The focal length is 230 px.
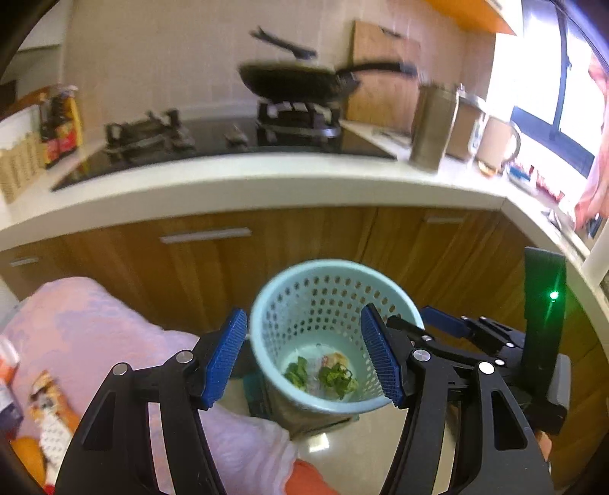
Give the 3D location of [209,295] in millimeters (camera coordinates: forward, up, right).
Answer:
(444, -88, -192)

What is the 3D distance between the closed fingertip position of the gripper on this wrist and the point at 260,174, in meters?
0.22

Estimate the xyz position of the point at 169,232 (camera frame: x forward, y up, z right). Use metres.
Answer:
(0.323, 0.030, -0.210)

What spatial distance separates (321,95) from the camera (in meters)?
0.42

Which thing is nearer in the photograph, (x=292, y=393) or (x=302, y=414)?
(x=292, y=393)

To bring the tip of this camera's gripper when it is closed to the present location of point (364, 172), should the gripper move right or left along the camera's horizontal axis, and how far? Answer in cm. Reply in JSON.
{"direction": "right", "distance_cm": 9.5}

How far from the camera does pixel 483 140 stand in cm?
66.5

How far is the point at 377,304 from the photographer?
0.43 meters

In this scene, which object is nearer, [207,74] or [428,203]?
[428,203]

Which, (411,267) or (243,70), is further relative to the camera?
(411,267)

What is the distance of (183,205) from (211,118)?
49.7 centimetres

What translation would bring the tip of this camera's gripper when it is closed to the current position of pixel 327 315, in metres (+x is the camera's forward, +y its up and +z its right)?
(0.375, -0.107, 0.053)

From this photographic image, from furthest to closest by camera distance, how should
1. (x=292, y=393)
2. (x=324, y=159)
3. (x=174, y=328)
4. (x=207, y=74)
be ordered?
(x=207, y=74)
(x=174, y=328)
(x=324, y=159)
(x=292, y=393)

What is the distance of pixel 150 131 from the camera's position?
1.385 feet

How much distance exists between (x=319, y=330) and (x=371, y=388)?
0.20 metres

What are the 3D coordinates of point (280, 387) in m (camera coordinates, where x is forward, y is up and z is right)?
(0.250, -0.165, -0.029)

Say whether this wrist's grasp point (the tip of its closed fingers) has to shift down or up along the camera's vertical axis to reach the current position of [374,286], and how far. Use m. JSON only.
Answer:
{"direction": "down", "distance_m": 0.030}

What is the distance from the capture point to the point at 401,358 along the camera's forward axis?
0.07 m

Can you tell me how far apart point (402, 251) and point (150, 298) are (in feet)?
1.88

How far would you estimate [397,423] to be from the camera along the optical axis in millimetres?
728

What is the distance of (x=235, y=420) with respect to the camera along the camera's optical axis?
217 millimetres

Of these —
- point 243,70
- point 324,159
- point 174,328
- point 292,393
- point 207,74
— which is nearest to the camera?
point 292,393

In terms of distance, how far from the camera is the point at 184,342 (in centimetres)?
27.3

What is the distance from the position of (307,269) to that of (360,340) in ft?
0.73

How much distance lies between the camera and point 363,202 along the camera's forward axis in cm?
36.6

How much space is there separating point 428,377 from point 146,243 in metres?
0.40

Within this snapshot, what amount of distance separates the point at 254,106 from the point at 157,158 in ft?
1.79
